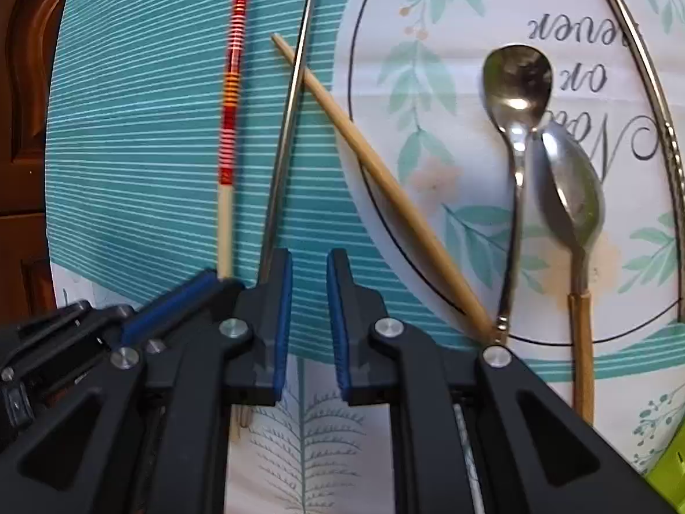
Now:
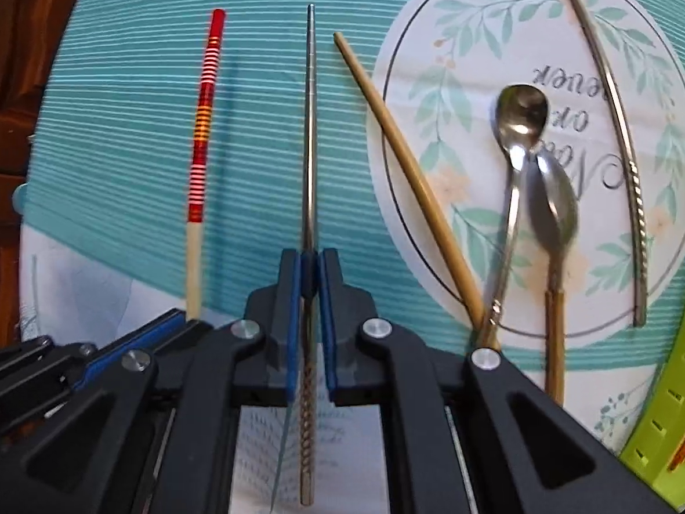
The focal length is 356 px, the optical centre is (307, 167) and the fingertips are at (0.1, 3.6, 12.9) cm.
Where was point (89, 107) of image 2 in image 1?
[80, 144]
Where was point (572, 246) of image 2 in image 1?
[597, 239]
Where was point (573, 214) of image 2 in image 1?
[596, 200]
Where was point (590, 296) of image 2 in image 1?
[624, 293]
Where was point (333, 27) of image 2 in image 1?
[286, 18]
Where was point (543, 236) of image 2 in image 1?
[559, 230]
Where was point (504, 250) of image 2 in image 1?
[511, 252]
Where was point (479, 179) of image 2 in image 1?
[473, 170]
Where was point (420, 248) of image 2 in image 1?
[411, 259]
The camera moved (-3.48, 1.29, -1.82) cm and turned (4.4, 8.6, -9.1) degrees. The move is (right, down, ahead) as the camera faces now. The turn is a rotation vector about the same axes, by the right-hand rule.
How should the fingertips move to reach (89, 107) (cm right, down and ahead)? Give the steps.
Match in image 1: (80, 144)
Lens distortion: noticeable, but triangulation still works here
Without the rotation = (80, 144) rotated by (-4.4, -8.6, 9.1) degrees = (4, 126)
Disparity in x = 4 - 89 = -85 px
Pixels from centre = 4 - 307 = -303 px
Depth = (focal length * move right - pixels from centre * move ahead) / disparity = (356 * (-3.48) - (-303) * (-1.82)) / (-85) = (-1238.88 - 551.46) / (-85) = -1790.34 / (-85) = 21.1 cm
Right of the camera: about -15.2 cm
Down from the camera: about -4.2 cm
Offset = (right, down, depth) - fingertips = (-15.2, -4.2, 21.1) - (0.1, 3.6, 12.9) = (-15.3, -7.8, 8.2) cm
Between the fingers? no
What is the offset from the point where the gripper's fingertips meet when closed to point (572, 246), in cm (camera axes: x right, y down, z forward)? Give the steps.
Match in image 1: (597, 239)
Lens distortion: too large to triangulate
Depth: about 12.5 cm
Right of the camera: about 12.0 cm
Down from the camera: about 3.6 cm
Offset = (right, down, depth) - fingertips = (12.0, 3.6, 12.5) - (0.1, 3.6, 12.9) = (11.9, 0.0, -0.4) cm
Between the fingers? no
